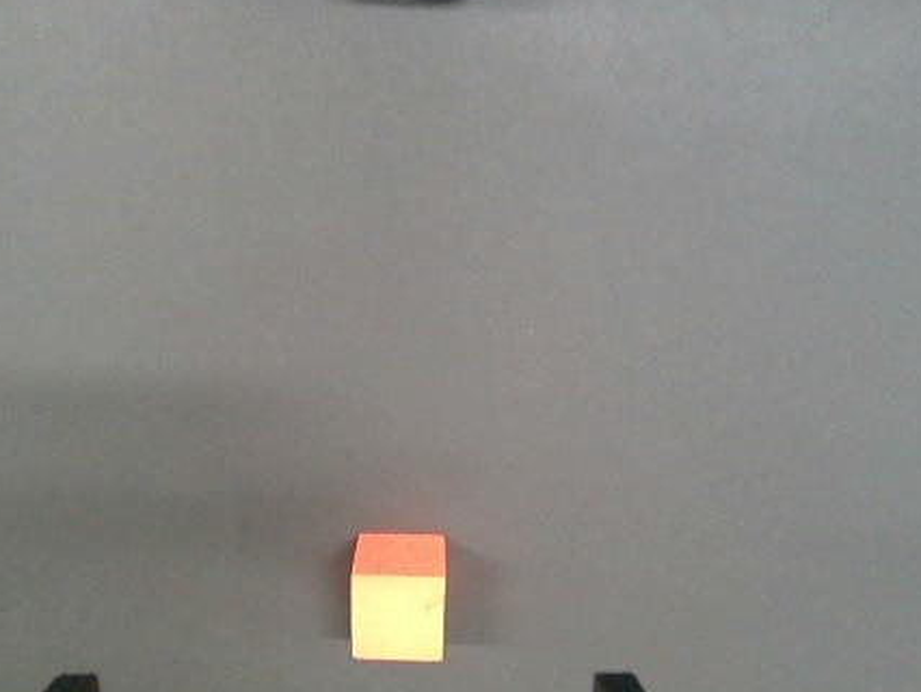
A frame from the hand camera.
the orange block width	5.9 centimetres
